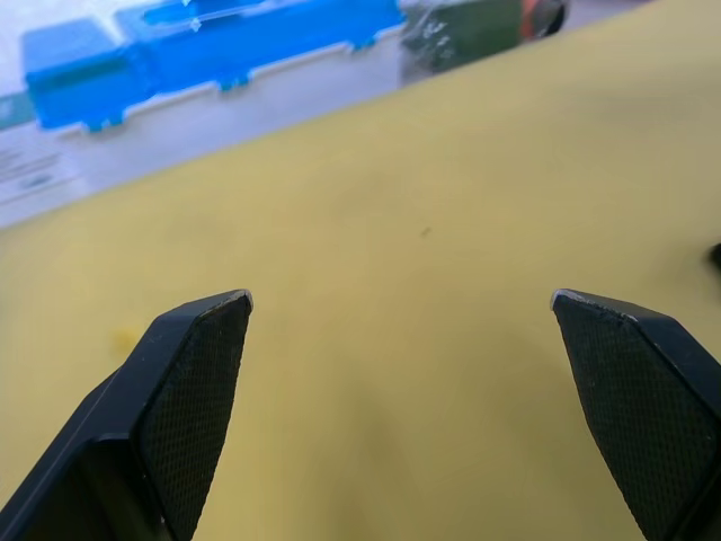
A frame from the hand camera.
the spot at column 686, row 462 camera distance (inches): 2.4
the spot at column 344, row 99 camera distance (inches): 18.1
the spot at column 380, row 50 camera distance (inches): 18.6
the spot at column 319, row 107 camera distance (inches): 17.5
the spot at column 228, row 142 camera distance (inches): 16.2
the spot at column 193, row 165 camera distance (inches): 15.2
